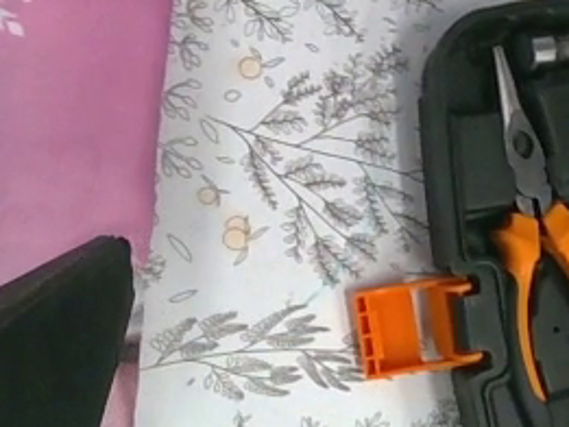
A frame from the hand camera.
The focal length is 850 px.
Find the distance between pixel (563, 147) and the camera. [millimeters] The camera is 349 millimeters from pixel (563, 147).
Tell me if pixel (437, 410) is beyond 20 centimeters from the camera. Yes.
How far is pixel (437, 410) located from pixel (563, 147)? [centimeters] Just about 12.5 centimeters.
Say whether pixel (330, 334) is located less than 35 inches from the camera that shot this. Yes.
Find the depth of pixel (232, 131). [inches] The camera is 13.7 inches from pixel (232, 131).
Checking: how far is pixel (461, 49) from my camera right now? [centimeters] 34.2 centimeters or so.
